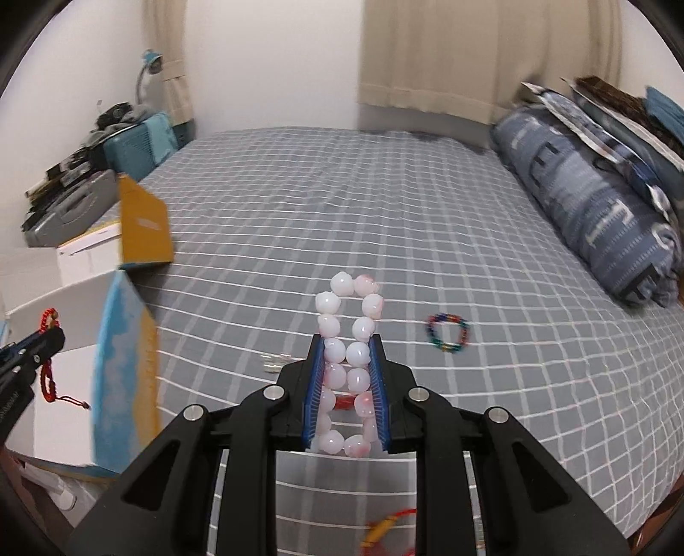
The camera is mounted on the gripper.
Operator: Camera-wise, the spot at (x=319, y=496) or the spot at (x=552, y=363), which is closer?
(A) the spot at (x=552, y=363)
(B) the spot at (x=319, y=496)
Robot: (B)
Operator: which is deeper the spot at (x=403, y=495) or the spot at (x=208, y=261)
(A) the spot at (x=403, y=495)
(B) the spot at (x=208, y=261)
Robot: (B)
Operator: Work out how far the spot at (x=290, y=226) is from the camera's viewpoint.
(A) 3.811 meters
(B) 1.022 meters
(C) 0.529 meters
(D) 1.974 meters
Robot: (C)
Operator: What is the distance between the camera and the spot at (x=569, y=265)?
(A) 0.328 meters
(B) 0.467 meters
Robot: (B)
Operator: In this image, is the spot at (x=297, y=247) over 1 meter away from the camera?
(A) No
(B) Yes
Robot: (A)
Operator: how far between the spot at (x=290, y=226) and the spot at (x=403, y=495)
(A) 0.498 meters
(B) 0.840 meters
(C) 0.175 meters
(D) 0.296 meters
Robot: (A)
